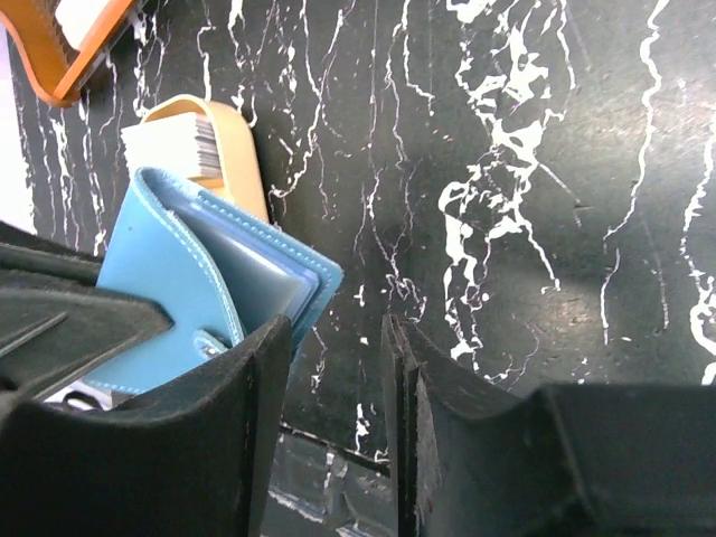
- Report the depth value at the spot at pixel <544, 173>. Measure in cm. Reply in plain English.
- In camera coordinates, the spot at pixel <544, 173> has a depth of 24.7 centimeters.
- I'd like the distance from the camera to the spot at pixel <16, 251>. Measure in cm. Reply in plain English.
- From the lens, the spot at pixel <16, 251> is about 16.1 centimeters away.
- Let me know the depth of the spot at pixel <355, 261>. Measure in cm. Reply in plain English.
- Seen from the camera, the spot at pixel <355, 261> lies at a depth of 32.2 centimeters.
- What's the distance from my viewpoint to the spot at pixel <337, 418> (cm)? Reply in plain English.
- The distance from the camera to the spot at pixel <337, 418> is 35.6 centimeters.
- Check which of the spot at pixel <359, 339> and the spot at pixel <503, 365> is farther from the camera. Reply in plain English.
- Comparing the spot at pixel <503, 365> and the spot at pixel <359, 339>, the more distant object is the spot at pixel <359, 339>.
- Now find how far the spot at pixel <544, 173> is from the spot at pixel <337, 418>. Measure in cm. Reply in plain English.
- The 3D distance between the spot at pixel <337, 418> and the spot at pixel <544, 173> comes to 23.9 centimeters.
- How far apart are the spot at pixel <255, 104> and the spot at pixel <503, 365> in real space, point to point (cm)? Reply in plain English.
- Taking depth into account, the spot at pixel <255, 104> and the spot at pixel <503, 365> are 26.7 centimeters apart.
